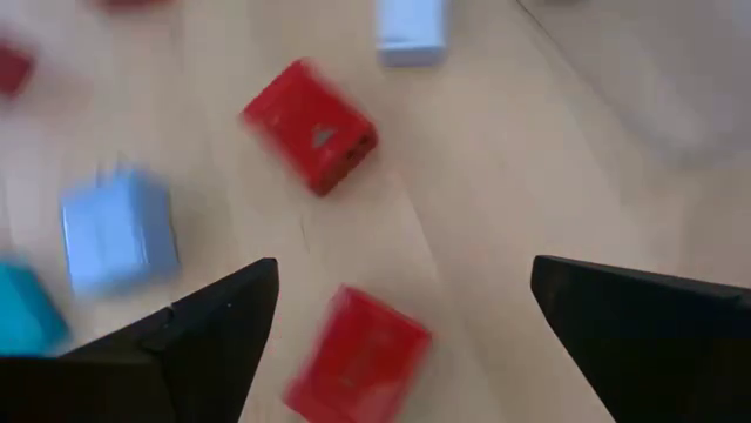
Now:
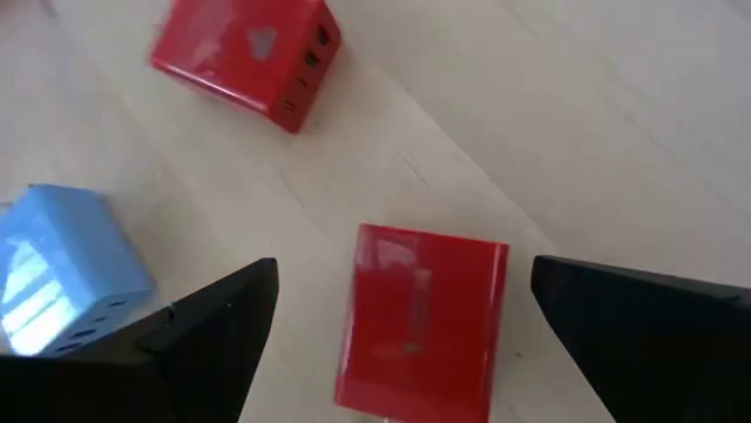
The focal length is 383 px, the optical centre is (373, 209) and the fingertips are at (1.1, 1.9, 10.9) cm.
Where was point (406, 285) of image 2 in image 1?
[360, 338]
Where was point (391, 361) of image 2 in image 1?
[330, 386]
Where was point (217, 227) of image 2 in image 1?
[241, 240]
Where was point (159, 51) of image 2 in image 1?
[248, 110]
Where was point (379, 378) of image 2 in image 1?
[318, 395]
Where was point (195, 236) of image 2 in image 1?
[222, 241]
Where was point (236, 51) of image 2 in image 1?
[302, 134]
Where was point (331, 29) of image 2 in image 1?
[372, 139]
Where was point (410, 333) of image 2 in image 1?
[349, 372]
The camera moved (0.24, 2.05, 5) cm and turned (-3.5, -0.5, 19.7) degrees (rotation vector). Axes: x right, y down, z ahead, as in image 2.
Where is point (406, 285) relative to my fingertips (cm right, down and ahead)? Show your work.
In image 1: (360, 338)
Lens distortion: small
With the camera's turn undone = (360, 338) rotated by (3.5, 0.5, -19.7) degrees = (403, 309)
Parallax in y = 309 - 285 = 24 px
Pixels from centre = 309 - 209 = 100 px
Depth = (focal length * move down - pixels from centre * move ahead) / parallax = (383 * 2.05 - 100 * 5) / 24 = (785.15 - 500) / 24 = 285.15 / 24 = 11.9 cm
Right of the camera = (x - centre x) * depth / focal length = (406 - 373) * 11.9 / 383 = 1.0 cm
Down from the camera = (y - centre y) * depth / focal length = (285 - 209) * 11.9 / 383 = 2.4 cm
From the fingertips = (right, down, depth) - fingertips = (1.0, 2.4, 11.9) - (1.1, 1.9, 10.9) = (-0.1, 0.5, 1.0) cm
If I closed now, would that point be between the fingertips? maybe
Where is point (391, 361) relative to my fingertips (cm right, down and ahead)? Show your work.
In image 1: (330, 386)
Lens distortion: small
With the camera's turn undone = (330, 386) rotated by (3.5, 0.5, -19.7) degrees = (391, 362)
Parallax in y = 362 - 361 = 1 px, too small to triangulate
Estimated depth ≈ 10.9 cm
Right of the camera = (x - centre x) * depth / focal length = (391 - 373) * 10.9 / 383 = 0.5 cm
Down from the camera = (y - centre y) * depth / focal length = (361 - 209) * 10.9 / 383 = 4.3 cm
From the fingertips = (right, down, depth) - fingertips = (0.5, 4.3, 10.9) - (1.1, 1.9, 10.9) = (-0.6, 2.4, 0.0) cm
If I closed now, would that point be between the fingertips? no
